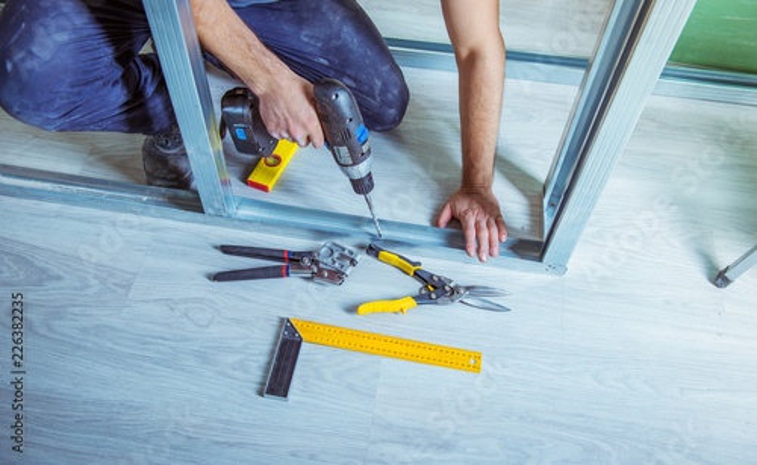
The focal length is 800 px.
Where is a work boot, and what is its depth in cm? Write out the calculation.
Pixel: (167, 161)
Opposite edges: (159, 134), (174, 188)
Size in the image = √((174 − 159)² + (188 − 134)²) = 56 px
Actual size ≈ 9.2 cm
Depth = focal length × actual size / size in the image = 800 × 9.2 / 56 = 131.4 cm
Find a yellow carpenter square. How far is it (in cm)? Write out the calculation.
Pixel: (389, 346)
Opposite edges: (289, 320), (480, 364)
Size in the image = √((480 − 289)² + (364 − 320)²) = 196 px
Actual size ≈ 28.2 cm
Depth = focal length × actual size / size in the image = 800 × 28.2 / 196 = 115.1 cm
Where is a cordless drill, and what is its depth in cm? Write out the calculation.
Pixel: (332, 124)
Opposite edges: (221, 103), (370, 150)
Size in the image = √((370 − 221)² + (150 − 103)²) = 156 px
Actual size ≈ 22.1 cm
Depth = focal length × actual size / size in the image = 800 × 22.1 / 156 = 113.3 cm
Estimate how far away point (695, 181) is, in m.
1.391
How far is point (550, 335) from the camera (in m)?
1.181
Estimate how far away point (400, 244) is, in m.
1.259
